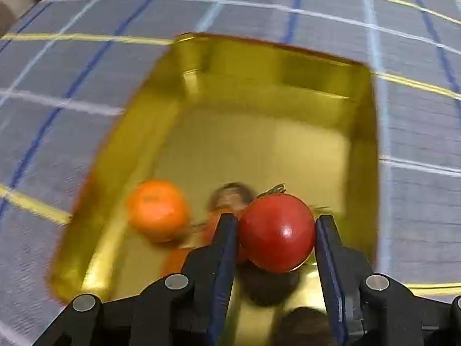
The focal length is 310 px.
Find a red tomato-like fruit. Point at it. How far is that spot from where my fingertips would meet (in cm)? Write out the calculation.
Where the fingertips would meet: at (274, 222), depth ≈ 13.1 cm
Red tomato-like fruit: at (277, 229), depth ≈ 10.7 cm
Forward = object depth - fingertip depth = 10.7 - 13.1 = -2.4 cm
Right of the fingertips ≈ 0.1 cm
Down from the fingertips ≈ -0.4 cm
Total distance = √(forward² + right² + down²) = √((-2.4)² + 0.1² + (-0.4)²) = 2.4 cm
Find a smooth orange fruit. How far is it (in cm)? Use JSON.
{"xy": [157, 204], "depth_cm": 17.9}
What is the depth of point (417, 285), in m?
0.190
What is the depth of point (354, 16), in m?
0.396
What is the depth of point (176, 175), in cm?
22.7
